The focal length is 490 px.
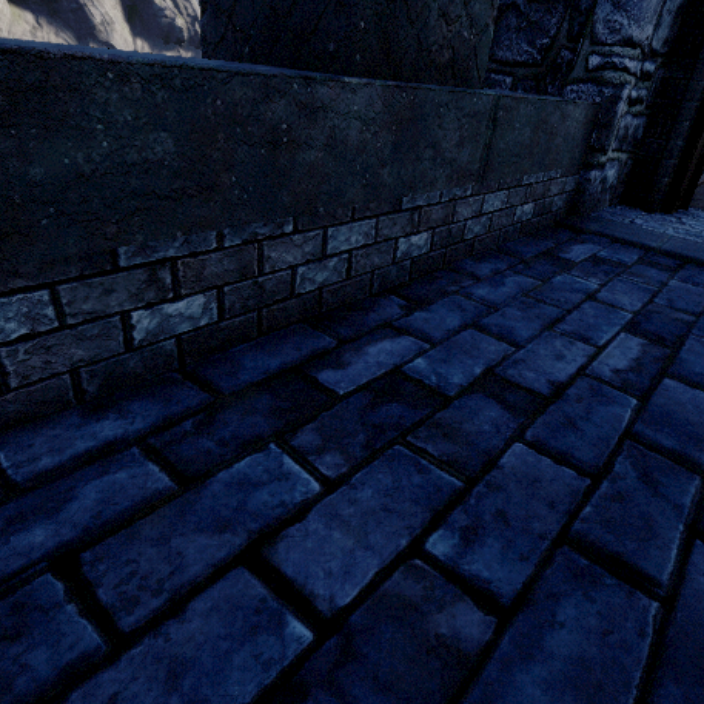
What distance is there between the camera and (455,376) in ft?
6.72

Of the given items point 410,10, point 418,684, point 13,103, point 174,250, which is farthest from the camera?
point 410,10

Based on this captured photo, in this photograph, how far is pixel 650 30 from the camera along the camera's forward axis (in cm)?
405

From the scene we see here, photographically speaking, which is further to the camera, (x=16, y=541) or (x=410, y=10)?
(x=410, y=10)

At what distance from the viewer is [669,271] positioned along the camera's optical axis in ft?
11.9

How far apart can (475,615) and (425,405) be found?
0.83 meters

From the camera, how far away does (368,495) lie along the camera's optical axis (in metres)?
1.46

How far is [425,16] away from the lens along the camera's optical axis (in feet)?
8.27

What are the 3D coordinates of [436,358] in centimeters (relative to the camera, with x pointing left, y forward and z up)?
(-38, 216, -2)

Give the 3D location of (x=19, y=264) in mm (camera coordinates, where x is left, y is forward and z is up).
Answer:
(909, 1376, 244)

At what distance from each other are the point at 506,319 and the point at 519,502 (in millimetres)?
1301

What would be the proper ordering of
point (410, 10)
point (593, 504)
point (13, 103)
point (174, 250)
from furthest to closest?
point (410, 10) → point (174, 250) → point (593, 504) → point (13, 103)

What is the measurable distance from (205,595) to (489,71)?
537 cm

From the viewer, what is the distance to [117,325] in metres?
1.68

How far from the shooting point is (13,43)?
1304 millimetres

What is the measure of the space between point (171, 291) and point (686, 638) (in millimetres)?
1787

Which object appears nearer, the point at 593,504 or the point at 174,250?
the point at 593,504

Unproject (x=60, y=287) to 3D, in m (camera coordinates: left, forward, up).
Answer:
(0.86, 1.49, 0.20)

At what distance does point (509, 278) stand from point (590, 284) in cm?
56

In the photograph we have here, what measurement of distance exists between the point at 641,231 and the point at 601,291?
5.83ft

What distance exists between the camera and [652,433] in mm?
1818

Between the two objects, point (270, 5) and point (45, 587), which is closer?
point (45, 587)

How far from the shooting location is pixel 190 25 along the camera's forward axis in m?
75.5
